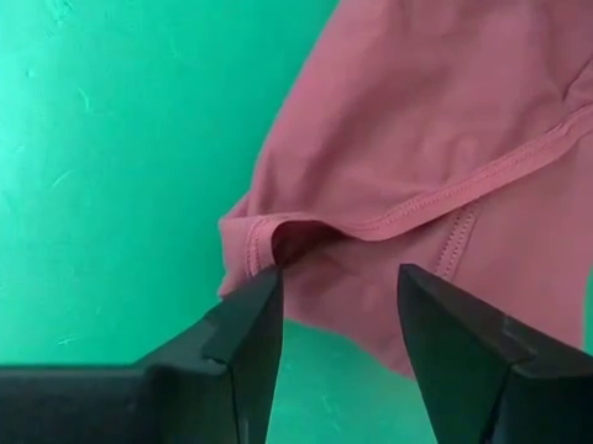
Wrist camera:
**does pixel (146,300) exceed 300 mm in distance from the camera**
No.

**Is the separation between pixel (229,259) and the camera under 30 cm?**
Yes.

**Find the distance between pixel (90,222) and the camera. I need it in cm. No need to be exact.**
13 cm.

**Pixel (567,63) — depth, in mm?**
121 mm.

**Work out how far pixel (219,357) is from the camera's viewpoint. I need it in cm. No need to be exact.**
6 cm.

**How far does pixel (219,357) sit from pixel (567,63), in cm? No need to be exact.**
13 cm.

